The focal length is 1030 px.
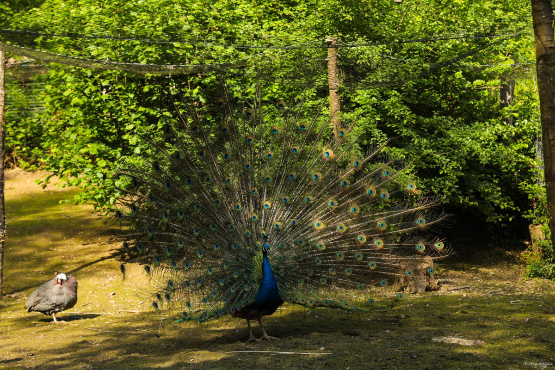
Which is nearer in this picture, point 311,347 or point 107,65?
point 311,347

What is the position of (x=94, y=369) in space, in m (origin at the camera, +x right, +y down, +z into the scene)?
(-2.11, 2.13, 11.93)

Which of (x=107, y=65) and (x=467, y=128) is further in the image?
(x=467, y=128)

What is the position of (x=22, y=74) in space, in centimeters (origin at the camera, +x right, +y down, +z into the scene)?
(-701, -303, 2836)

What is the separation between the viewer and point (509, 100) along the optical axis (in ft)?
86.1

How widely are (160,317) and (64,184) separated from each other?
23.9 feet

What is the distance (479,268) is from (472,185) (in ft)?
8.40

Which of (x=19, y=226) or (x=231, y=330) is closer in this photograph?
(x=231, y=330)

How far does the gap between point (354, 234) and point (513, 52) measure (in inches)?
415

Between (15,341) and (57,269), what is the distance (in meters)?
8.63

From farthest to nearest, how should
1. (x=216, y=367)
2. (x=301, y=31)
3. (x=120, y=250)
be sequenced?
1. (x=120, y=250)
2. (x=301, y=31)
3. (x=216, y=367)

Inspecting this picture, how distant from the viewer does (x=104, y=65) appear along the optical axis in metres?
15.5

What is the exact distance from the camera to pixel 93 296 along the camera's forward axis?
20.3m

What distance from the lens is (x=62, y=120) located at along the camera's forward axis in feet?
86.8

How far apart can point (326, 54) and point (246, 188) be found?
14.0 feet

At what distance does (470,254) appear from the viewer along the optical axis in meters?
26.0

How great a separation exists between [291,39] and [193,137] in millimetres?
4773

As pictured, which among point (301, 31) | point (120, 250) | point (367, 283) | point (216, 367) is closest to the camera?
point (216, 367)

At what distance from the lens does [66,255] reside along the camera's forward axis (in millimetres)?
25094

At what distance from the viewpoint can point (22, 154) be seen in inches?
1531

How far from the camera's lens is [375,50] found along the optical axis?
1867 centimetres

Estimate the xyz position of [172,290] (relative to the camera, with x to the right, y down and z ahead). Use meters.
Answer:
(-1.32, 1.32, 12.98)

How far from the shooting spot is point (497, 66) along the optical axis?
20687 mm
